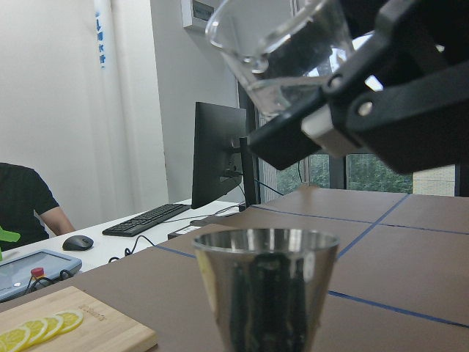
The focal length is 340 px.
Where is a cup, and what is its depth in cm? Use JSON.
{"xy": [266, 276], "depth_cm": 19.0}
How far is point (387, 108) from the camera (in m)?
0.11
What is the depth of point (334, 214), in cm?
99.0
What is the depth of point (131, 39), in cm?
246.6
